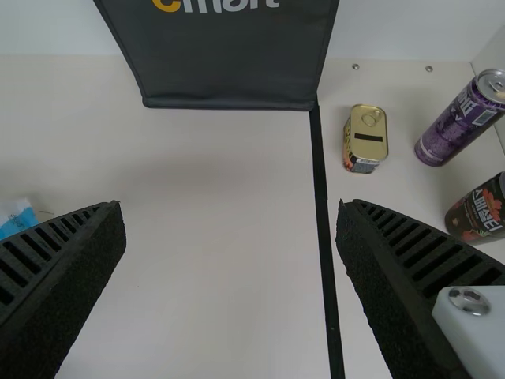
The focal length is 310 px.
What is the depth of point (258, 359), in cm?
37.8
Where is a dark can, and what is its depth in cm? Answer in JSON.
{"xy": [474, 219], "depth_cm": 39.1}
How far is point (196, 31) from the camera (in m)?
0.406
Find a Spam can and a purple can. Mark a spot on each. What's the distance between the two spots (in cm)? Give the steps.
Spam can: at (365, 129), depth ≈ 47.0 cm
Purple can: at (477, 106), depth ≈ 37.9 cm
Offset in the image plane ≈ 10.7 cm
Depth offset = 47.0 - 37.9 = 9.1 cm
Distance = √(offset in the image plane² + depth offset²) = √(10.7² + 9.1²) = 14.0 cm
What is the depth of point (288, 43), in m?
0.422
